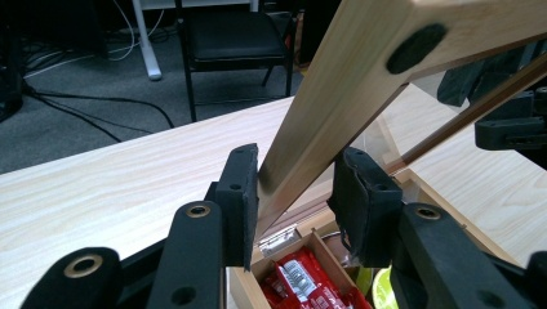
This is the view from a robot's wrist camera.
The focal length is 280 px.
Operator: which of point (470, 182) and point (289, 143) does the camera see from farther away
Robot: point (470, 182)
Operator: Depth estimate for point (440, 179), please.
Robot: 42.0 centimetres
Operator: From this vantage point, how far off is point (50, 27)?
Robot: 145.2 centimetres
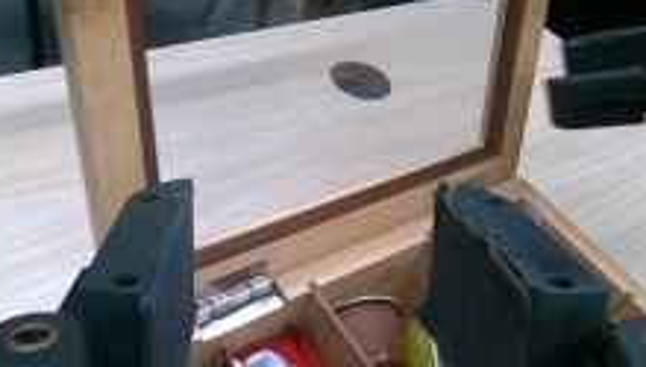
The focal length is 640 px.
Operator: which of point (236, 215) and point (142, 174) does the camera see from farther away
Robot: point (236, 215)
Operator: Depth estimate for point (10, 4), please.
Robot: 149.9 centimetres
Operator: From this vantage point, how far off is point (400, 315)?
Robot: 29.4 centimetres
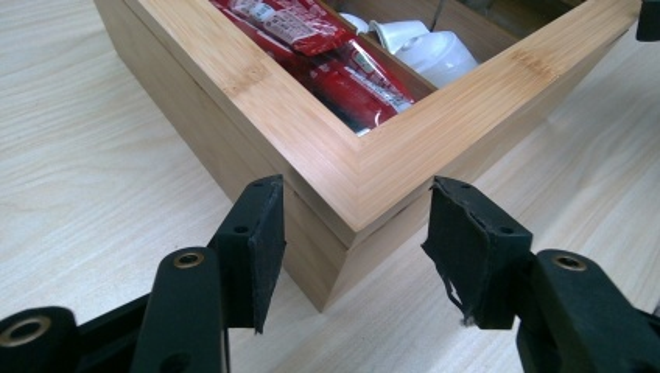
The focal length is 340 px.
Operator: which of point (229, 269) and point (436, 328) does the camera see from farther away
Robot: point (436, 328)
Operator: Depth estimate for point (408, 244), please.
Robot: 18.4 centimetres
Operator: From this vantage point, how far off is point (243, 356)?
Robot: 14.5 centimetres
